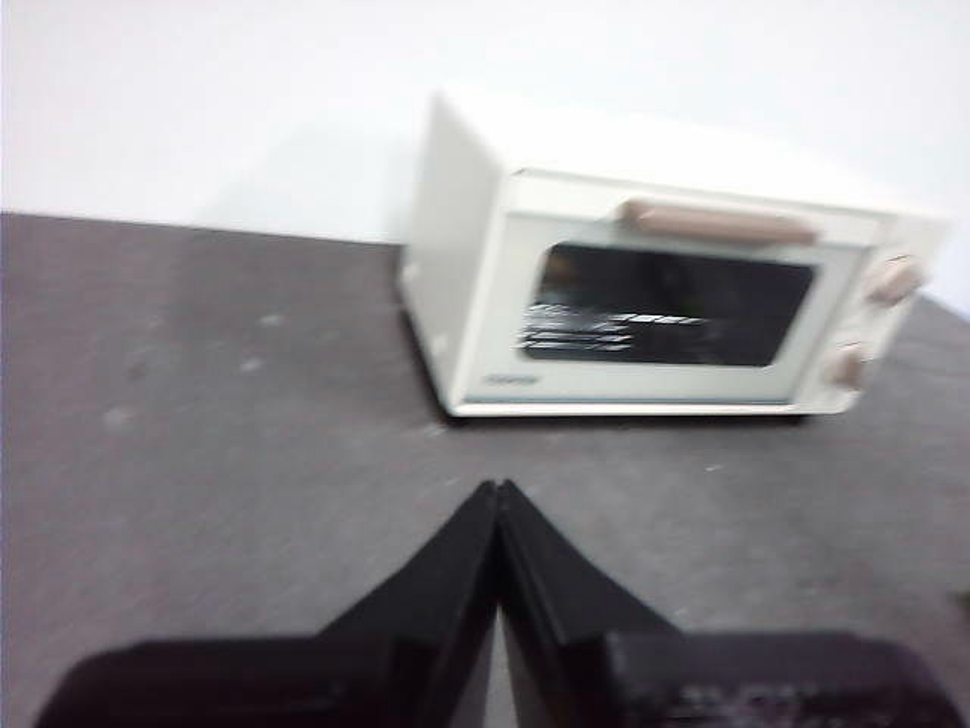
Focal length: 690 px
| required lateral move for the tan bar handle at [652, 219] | Right |
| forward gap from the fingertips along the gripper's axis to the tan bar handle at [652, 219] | 30.1 centimeters |
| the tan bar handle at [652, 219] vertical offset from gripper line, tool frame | Up by 1.0 centimeters |
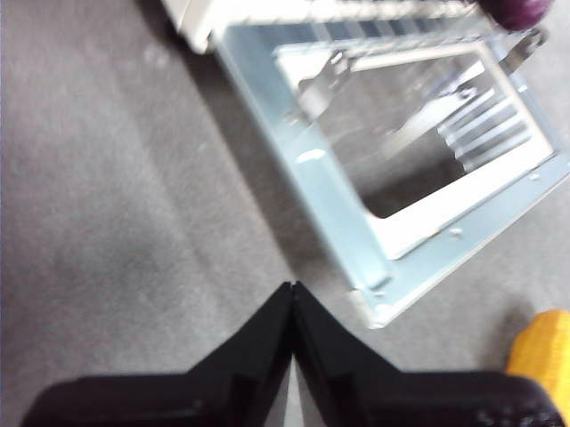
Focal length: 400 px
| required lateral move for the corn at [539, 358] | Right |
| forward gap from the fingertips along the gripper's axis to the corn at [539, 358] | 10.6 centimeters |
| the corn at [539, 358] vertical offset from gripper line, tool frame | Down by 10.7 centimeters |
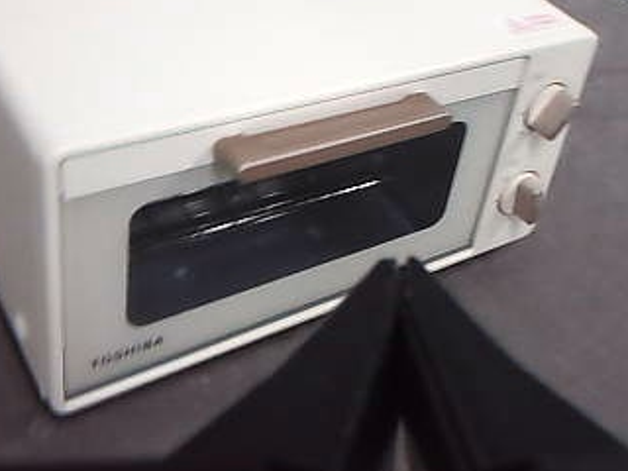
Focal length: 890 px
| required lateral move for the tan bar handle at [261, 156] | Left |
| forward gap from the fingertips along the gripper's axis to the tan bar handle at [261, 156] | 29.7 centimeters |
